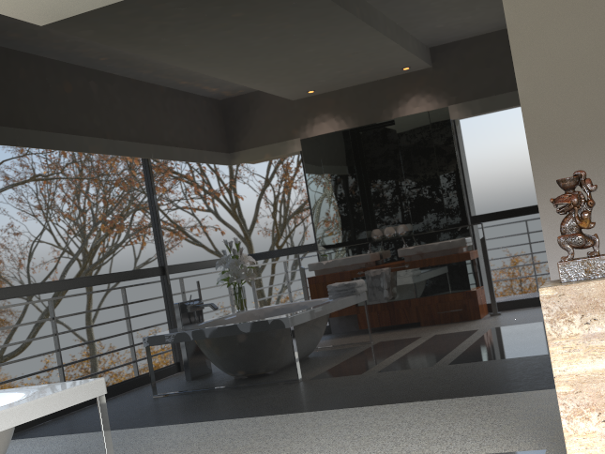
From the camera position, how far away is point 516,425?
384 centimetres

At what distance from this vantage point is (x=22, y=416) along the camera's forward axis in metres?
3.64

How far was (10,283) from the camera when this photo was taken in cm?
588

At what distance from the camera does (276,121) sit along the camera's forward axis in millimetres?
5086

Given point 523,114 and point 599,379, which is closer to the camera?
point 599,379

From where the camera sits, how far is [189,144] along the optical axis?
5.32 metres

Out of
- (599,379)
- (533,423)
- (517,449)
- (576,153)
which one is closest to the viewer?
(599,379)

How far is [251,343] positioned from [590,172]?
2256 mm

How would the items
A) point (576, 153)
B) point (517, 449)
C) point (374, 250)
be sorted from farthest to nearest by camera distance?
point (374, 250) → point (576, 153) → point (517, 449)

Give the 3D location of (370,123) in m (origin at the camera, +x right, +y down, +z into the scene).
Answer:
(0.40, -0.61, 4.86)

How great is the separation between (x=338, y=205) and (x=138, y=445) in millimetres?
1843

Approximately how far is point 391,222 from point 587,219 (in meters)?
2.03

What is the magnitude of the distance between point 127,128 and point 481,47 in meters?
2.35

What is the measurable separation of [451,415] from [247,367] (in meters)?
1.45

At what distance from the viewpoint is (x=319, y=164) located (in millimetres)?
4989

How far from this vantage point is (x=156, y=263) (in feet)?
17.8

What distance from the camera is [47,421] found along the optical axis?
5800 mm

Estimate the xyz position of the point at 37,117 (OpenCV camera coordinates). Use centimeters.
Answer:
(-181, -75, 576)

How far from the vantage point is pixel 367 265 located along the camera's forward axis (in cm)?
489

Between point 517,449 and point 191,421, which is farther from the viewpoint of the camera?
point 191,421

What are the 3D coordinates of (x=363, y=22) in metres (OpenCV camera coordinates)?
(0.36, -1.20, 4.86)

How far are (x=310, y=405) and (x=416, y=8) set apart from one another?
2428mm

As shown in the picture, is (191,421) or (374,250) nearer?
(374,250)
